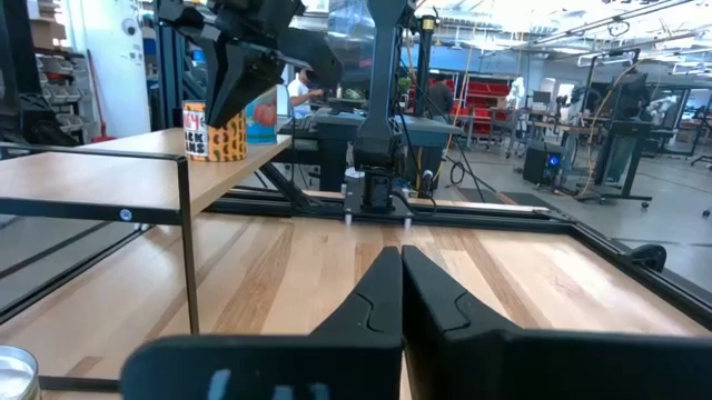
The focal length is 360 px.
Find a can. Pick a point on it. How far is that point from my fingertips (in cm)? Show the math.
Where the fingertips would meet: pixel (397, 264), depth ≈ 10.9 cm
Can: pixel (216, 145), depth ≈ 37.9 cm
Forward = object depth - fingertip depth = 37.9 - 10.9 = 27.0 cm
Right of the fingertips ≈ -16.5 cm
Down from the fingertips ≈ -8.0 cm
Distance = sqrt(forward^2 + right^2 + down^2) = sqrt(27.0^2 + (-16.5)^2 + (-8.0)^2) = 32.6 cm
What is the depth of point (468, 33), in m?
4.382
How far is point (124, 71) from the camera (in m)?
3.416
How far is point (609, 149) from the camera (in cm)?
395.5
